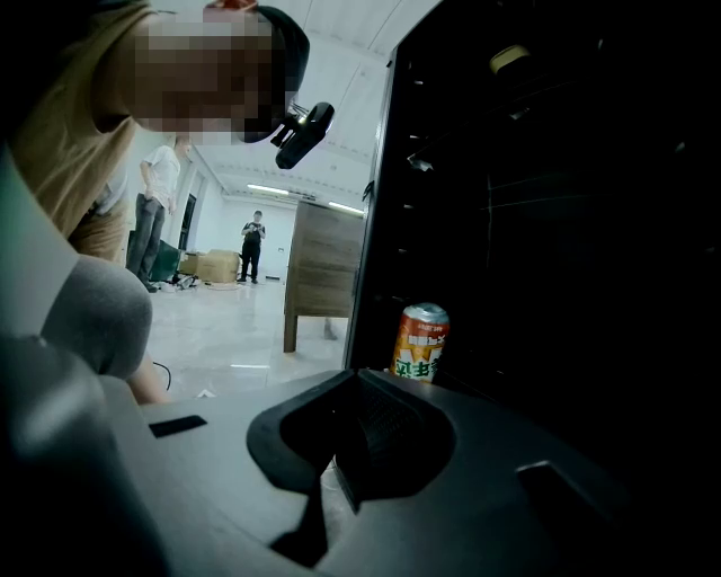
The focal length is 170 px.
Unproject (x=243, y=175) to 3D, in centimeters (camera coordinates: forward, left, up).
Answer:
(366.9, 321.5, 305.6)

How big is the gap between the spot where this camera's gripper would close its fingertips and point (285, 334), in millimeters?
800

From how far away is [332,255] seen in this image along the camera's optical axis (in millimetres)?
829

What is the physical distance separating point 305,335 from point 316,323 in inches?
10.60

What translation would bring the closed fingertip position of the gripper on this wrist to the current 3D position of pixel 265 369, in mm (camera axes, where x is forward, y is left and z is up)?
(521, 397, -309)

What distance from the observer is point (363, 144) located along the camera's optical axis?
8.985ft

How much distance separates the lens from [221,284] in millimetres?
2667

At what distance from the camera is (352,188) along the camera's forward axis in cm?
463.3

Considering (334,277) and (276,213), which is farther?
(276,213)

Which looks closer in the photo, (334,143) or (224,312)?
(224,312)

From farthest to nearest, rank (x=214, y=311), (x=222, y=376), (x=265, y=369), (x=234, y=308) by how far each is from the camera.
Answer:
(x=234, y=308), (x=214, y=311), (x=265, y=369), (x=222, y=376)

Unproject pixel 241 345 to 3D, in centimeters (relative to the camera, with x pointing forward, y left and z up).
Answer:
(78.3, 64.1, -33.0)

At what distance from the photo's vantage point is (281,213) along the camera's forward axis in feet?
17.870

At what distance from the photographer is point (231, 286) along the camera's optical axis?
2.600 m

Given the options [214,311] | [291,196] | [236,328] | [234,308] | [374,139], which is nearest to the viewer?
[236,328]

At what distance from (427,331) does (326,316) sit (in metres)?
0.720

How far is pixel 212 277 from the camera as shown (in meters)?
2.639

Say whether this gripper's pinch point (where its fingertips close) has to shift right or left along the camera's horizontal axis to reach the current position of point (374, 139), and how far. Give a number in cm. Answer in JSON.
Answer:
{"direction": "right", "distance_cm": 28.6}

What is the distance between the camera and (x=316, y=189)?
4.534m

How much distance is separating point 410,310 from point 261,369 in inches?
28.34

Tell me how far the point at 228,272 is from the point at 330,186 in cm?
366.9

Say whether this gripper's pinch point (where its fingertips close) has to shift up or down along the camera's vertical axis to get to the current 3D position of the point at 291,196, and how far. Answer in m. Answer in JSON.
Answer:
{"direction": "up", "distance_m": 3.058}

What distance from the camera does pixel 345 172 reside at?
12.589 feet

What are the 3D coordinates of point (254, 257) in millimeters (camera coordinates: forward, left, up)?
(3526, 2445, 637)

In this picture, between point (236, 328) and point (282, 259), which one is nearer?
point (236, 328)

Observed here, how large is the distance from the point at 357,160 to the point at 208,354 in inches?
153.00

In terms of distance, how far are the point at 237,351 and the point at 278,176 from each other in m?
5.076
